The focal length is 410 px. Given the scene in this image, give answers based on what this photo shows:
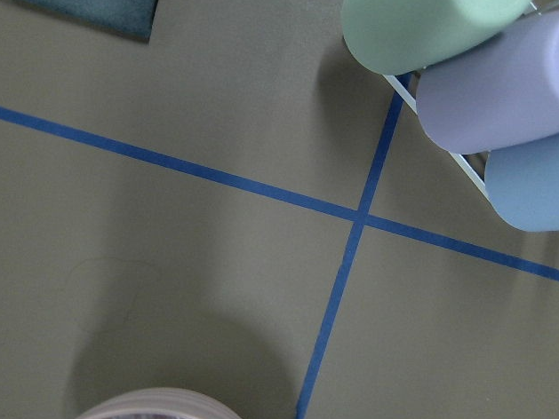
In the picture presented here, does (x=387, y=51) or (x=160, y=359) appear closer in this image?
(x=387, y=51)

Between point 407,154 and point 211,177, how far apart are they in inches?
6.74

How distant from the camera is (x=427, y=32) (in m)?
0.234

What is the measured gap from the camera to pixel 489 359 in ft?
1.224

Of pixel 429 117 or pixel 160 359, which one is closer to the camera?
pixel 429 117

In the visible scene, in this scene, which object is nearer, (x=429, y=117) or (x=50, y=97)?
(x=429, y=117)

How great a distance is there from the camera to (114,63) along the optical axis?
1.124ft

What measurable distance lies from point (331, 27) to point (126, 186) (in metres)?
0.220

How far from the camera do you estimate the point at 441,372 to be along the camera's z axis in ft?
1.221

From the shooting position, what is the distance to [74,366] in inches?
14.17

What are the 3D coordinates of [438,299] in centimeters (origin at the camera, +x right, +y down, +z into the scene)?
(14.2, 8.1, 36.7)

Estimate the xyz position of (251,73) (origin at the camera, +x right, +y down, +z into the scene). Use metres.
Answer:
(-0.024, -0.116, 0.348)

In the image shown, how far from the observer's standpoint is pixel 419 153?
35.7cm

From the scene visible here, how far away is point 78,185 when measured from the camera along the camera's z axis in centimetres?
34.9

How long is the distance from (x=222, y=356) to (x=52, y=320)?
150 mm

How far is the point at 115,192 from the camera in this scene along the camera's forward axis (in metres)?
0.351

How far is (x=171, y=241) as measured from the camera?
35.5 cm

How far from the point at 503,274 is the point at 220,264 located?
0.827 feet

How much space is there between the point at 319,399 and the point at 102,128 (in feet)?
0.996

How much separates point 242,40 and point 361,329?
272 mm

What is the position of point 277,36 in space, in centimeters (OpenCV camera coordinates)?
(-0.2, -14.6, 34.6)
